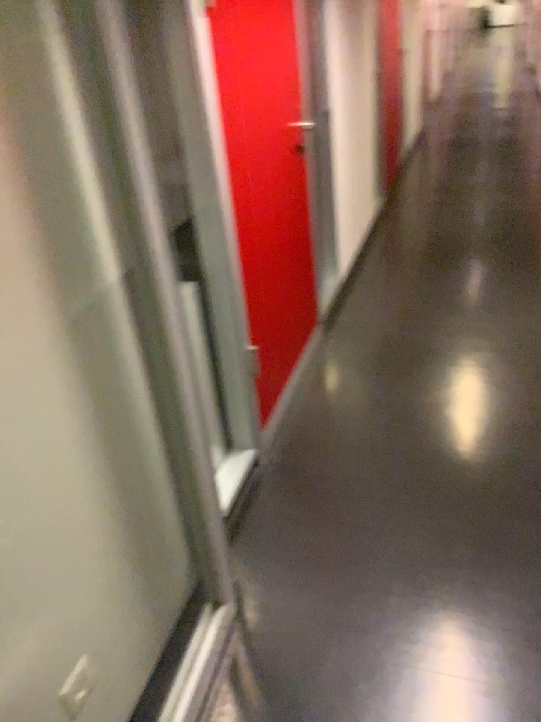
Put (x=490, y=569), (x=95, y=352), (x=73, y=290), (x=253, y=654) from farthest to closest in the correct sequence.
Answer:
(x=490, y=569)
(x=253, y=654)
(x=95, y=352)
(x=73, y=290)

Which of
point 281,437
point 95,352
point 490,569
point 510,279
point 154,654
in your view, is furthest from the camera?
point 510,279

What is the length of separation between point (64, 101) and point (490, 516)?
169 cm

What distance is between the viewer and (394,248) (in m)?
4.14

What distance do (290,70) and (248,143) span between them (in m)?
0.47

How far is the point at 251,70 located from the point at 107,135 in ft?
2.73

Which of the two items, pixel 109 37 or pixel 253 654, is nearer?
pixel 109 37

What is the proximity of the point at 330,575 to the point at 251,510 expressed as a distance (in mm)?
382

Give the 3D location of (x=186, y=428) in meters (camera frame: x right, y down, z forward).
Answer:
(-0.19, 0.18, 1.42)

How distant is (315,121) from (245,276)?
3.20 ft

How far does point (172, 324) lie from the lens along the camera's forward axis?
4.15 feet

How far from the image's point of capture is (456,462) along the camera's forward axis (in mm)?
2189

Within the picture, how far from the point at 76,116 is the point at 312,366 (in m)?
1.93

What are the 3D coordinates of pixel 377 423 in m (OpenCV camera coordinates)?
(0.44, 0.28, 2.44)

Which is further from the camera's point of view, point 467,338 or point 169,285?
point 467,338

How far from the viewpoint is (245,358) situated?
2043mm

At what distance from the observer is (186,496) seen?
1.57m

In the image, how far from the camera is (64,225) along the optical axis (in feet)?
3.54

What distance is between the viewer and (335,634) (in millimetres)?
1638

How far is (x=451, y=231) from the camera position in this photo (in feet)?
14.1

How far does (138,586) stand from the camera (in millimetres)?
1392

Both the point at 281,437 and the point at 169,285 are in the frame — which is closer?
the point at 169,285

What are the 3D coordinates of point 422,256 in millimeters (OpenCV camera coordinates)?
(1000, -628, 3955)
